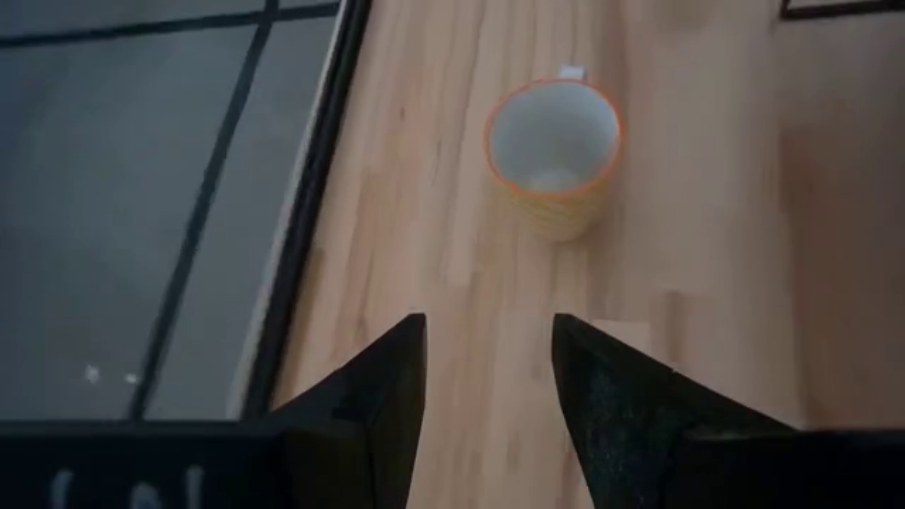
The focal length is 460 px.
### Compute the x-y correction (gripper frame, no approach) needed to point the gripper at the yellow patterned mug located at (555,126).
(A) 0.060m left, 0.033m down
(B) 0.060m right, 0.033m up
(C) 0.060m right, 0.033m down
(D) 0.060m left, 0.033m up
B

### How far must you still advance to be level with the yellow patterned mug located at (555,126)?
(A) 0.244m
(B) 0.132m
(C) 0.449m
A

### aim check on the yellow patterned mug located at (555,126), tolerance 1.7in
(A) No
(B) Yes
A

